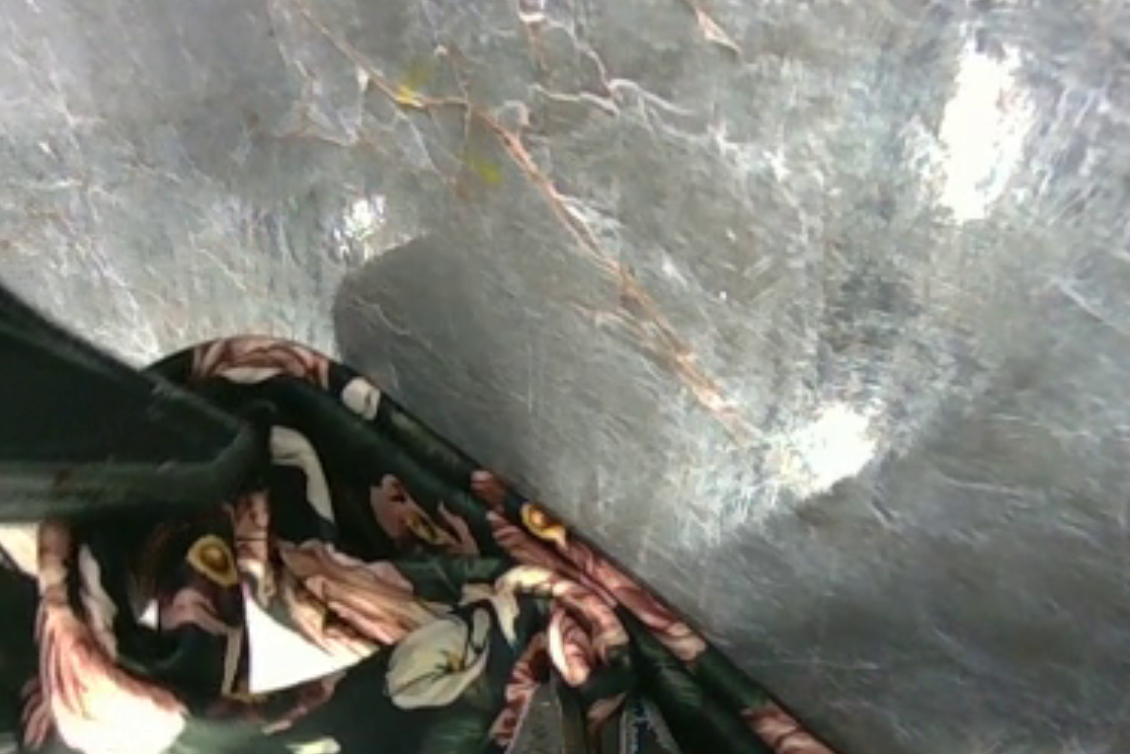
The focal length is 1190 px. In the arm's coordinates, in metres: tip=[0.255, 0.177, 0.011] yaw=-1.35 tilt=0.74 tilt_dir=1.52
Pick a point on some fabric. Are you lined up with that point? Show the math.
Fabric: at (432, 591)
Going straight down, the gripper lands at: (638, 686)
Gap right in the picture ≈ -0.020 m
Gap up in the picture ≈ 0.016 m
Picture right, in the arm's axes = (cos(yaw), sin(yaw)) = (cos(-1.35), sin(-1.35)) = (0.219, -0.976)
Picture up, in the arm's axes = (-sin(yaw), cos(yaw)) = (0.976, 0.219)
Move = gap right * picture right + gap up * picture up = -0.020 * (0.219, -0.976) + 0.016 * (0.976, 0.219) = (0.011, 0.023) m
New position = tip + move = (0.255, 0.177) + (0.011, 0.023) = (0.266, 0.200) m
Length of the move = sqrt(0.011^2 + 0.023^2) = 0.025 m
Lined up (within 0.02 m)? 0.025 >= 0.02, so no
